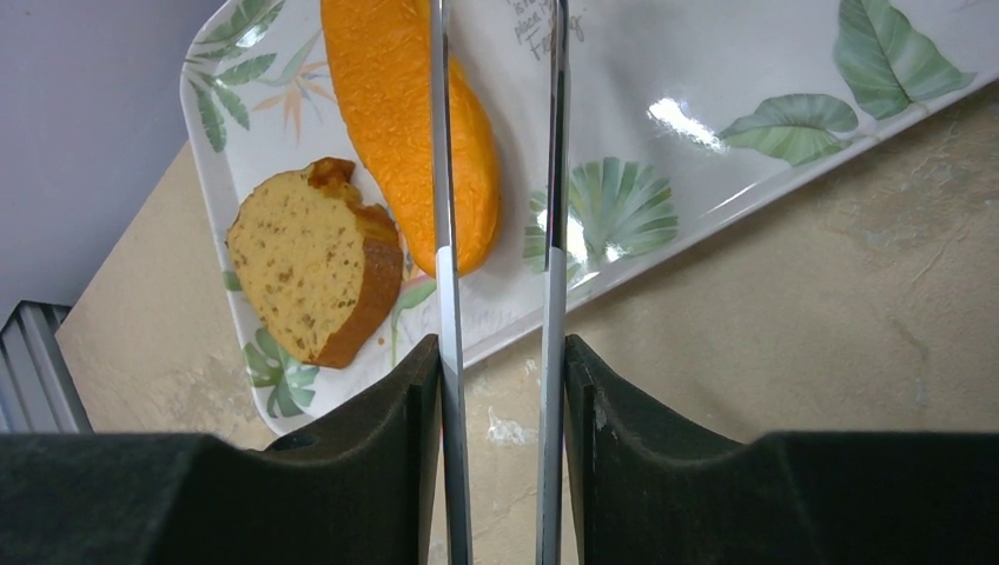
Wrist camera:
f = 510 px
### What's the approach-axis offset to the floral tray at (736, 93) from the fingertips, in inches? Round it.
5 in

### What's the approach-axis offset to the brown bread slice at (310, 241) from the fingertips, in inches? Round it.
4 in

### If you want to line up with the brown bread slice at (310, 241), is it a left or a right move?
left

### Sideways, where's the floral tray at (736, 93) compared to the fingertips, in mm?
right 97 mm

